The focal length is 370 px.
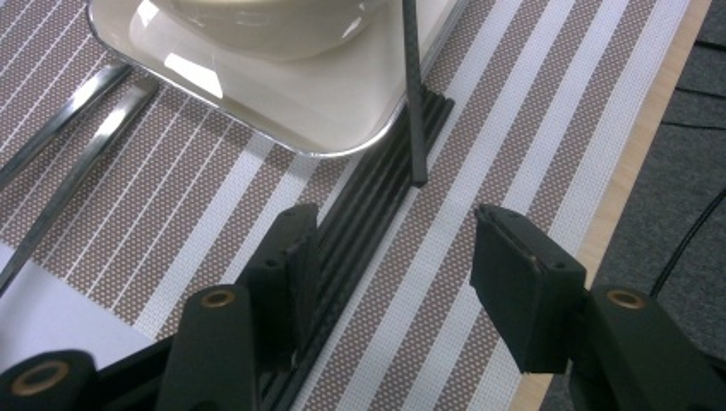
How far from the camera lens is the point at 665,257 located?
78.6 centimetres

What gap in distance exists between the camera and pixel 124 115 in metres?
0.17

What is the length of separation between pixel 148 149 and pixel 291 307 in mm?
139

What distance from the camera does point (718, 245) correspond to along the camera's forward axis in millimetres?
793

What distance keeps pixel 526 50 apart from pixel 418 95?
0.229ft

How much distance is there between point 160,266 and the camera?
161mm

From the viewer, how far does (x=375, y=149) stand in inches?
6.53

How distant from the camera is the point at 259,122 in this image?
6.62 inches

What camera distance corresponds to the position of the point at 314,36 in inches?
5.54

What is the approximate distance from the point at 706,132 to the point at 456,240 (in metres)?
1.03

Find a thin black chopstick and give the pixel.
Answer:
[413, 95]

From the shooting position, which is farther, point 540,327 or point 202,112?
point 202,112

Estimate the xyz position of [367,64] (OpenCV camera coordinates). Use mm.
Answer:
(2, -67, 177)

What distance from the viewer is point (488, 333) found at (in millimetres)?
153

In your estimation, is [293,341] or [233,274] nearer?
[293,341]

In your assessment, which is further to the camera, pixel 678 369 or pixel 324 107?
pixel 324 107

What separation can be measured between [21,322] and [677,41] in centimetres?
33.7

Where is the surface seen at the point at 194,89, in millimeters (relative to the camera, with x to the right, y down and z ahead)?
(-75, -51, 165)
